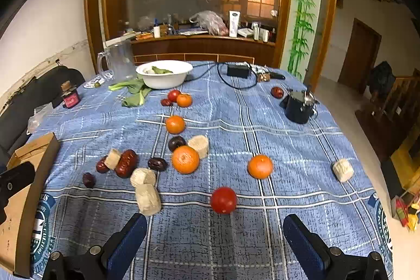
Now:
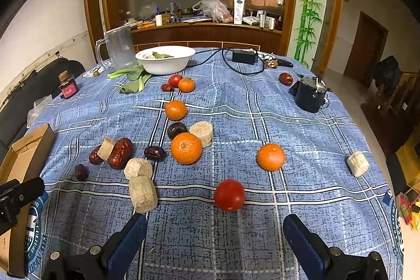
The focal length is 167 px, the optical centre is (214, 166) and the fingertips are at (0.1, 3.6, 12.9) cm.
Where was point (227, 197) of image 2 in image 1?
[221, 202]
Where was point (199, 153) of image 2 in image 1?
[196, 164]
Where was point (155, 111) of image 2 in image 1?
[156, 124]
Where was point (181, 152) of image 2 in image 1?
[181, 163]
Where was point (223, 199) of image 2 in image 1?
[218, 204]
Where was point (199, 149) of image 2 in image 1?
[197, 161]
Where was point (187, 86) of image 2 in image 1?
[185, 101]
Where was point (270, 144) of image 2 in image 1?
[260, 155]
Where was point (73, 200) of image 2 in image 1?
[81, 205]
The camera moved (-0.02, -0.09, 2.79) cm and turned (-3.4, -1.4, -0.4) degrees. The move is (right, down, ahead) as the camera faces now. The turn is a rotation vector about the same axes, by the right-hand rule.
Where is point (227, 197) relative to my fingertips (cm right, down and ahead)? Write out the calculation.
In image 1: (221, 202)
Lens distortion: small
Without the rotation = (221, 202) rotated by (3.4, 1.4, 0.4) degrees = (225, 192)
Disparity in y = 192 - 197 = -5 px, too small to triangulate
Depth by eye ~ 15.1 cm
Right of the camera = (x - centre x) * depth / focal length = (227 - 214) * 15.1 / 167 = 1.2 cm
Down from the camera = (y - centre y) * depth / focal length = (197 - 166) * 15.1 / 167 = 2.8 cm
Offset = (right, down, depth) - fingertips = (1.2, 2.8, 15.1) - (0.1, 3.6, 12.9) = (1.1, -0.8, 2.2) cm
Would the fingertips close on that exact spot? no
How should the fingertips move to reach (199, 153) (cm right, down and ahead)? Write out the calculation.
In image 1: (196, 164)
Lens distortion: small
Without the rotation = (196, 164) rotated by (3.4, 1.4, 0.4) degrees = (200, 154)
Disparity in x = 200 - 199 = 1 px, too small to triangulate
Depth by eye ~ 19.0 cm
Right of the camera = (x - centre x) * depth / focal length = (199 - 214) * 19.0 / 167 = -1.7 cm
Down from the camera = (y - centre y) * depth / focal length = (153 - 166) * 19.0 / 167 = -1.5 cm
Offset = (right, down, depth) - fingertips = (-1.7, -1.5, 19.0) - (0.1, 3.6, 12.9) = (-1.8, -5.1, 6.1) cm
Would the fingertips close on that exact spot? no
